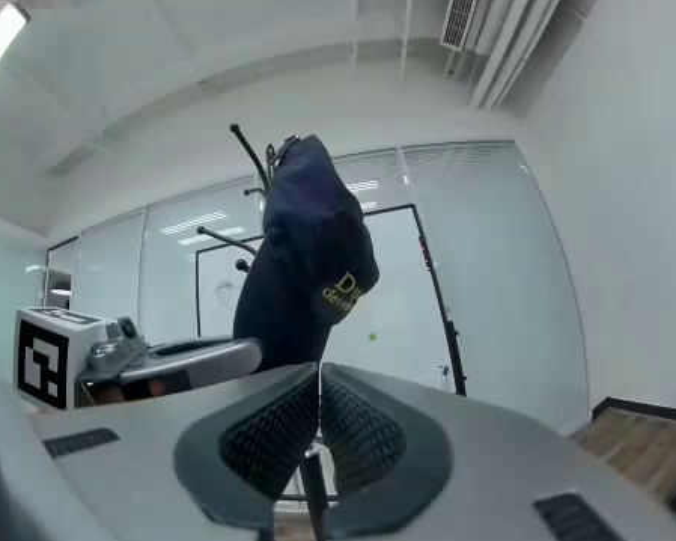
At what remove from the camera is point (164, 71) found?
1.343 meters

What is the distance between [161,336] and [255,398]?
1.820 m

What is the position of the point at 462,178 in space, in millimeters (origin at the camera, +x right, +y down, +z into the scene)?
(910, -652, 1470)

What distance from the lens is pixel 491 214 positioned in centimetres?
140.6

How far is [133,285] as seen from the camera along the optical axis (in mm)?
1457

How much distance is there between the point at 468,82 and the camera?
1.632 m

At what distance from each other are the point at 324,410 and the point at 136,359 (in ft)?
0.516

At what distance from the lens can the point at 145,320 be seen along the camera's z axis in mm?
1385

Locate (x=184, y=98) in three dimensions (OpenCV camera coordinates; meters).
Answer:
(-1.705, -1.920, 1.837)

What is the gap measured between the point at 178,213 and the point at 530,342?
271.9 cm

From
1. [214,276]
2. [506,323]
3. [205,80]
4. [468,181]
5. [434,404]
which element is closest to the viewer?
[434,404]

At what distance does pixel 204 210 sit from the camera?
1.536 meters

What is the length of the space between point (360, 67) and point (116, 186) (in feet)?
9.117

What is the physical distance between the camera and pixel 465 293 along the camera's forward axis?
1315 millimetres

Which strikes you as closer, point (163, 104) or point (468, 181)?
point (468, 181)

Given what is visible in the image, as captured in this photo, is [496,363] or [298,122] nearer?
[496,363]

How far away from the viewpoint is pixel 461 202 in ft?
4.705

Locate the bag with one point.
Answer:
(306, 246)
